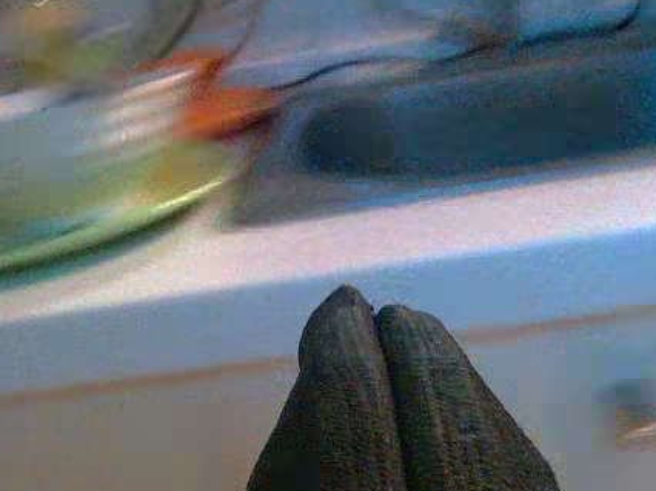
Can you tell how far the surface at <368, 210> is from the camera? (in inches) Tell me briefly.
11.8 in.
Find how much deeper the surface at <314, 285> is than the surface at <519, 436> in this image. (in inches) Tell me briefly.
About 7.1 in.
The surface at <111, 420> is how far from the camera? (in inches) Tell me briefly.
Looks like 10.9 in.
